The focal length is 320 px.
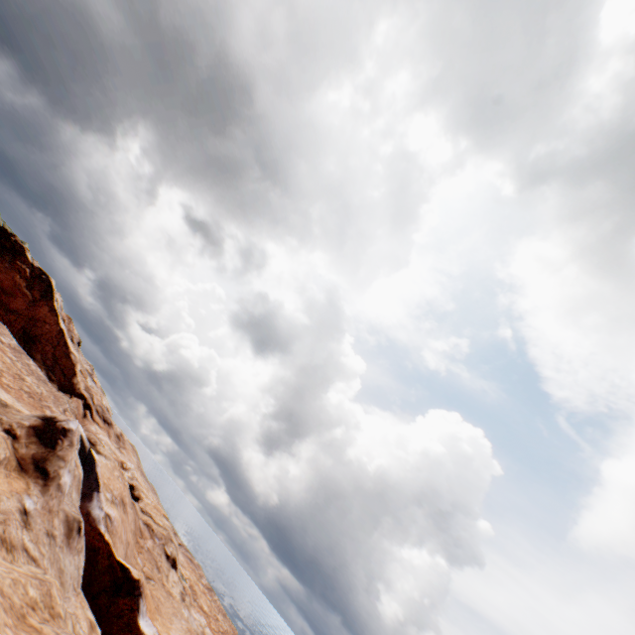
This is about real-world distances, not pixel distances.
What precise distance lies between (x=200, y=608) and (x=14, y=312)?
48.0m

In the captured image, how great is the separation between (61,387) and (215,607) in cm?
4147

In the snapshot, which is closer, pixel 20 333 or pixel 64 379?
pixel 20 333

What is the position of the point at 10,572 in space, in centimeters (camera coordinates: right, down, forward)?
(-1119, 931, 1157)

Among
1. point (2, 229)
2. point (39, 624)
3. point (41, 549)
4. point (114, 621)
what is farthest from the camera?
point (2, 229)

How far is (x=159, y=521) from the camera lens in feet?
121

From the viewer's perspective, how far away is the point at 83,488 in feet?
83.6

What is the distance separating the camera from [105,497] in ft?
85.6

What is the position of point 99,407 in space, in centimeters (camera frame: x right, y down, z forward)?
(-3410, 1406, 4972)

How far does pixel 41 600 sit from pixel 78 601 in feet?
24.9

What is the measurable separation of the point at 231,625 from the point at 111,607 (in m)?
40.5

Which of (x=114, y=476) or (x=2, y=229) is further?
(x=2, y=229)

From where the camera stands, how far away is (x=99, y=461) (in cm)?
2791

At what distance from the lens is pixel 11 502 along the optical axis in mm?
14867

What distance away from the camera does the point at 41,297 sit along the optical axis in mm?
42750

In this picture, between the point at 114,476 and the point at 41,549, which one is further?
the point at 114,476

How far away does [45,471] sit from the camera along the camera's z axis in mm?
18188

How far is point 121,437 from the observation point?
53531 millimetres

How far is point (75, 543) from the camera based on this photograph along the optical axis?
18.7 metres

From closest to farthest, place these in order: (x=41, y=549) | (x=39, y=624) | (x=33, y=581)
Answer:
(x=39, y=624) → (x=33, y=581) → (x=41, y=549)

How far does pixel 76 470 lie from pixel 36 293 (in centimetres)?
3163

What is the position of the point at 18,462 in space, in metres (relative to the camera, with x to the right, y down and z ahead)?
(-16.06, 7.80, 17.05)

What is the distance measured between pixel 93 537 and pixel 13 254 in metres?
40.2
